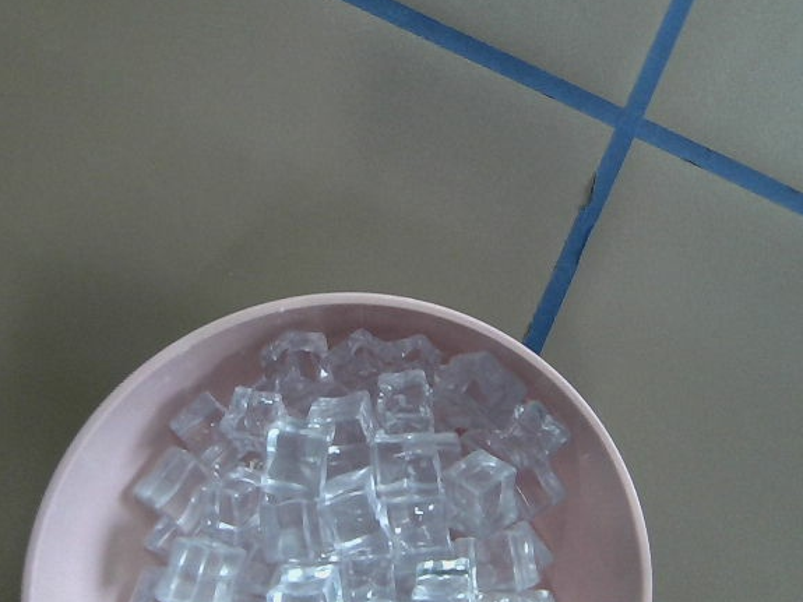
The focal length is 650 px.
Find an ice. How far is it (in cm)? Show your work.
Location: (197, 583)
Edge pixels: (167, 569), (233, 587)
Size in pixels = √((233 - 167)² + (587 - 569)²) = 68 px
Physical size ≈ 2.6 cm
Distance from the camera = focal length × physical size / size in pixels = 650 × 2.6 / 68 = 24.9 cm
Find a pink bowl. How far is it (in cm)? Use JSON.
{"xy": [85, 560], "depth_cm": 23.1}
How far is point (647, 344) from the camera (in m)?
0.313
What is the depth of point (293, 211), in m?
0.298
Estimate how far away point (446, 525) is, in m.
0.243
